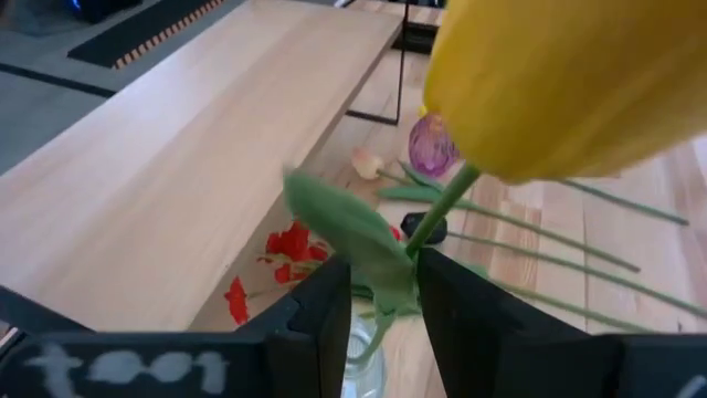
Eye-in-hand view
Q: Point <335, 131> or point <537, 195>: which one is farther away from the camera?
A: point <335, 131>
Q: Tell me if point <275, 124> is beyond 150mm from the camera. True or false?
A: true
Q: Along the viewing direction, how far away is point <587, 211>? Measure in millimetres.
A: 402mm
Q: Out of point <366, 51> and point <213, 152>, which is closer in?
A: point <213, 152>
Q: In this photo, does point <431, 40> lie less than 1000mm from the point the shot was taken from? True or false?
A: true
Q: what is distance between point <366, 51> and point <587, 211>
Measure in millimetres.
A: 302mm
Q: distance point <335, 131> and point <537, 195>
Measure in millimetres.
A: 272mm
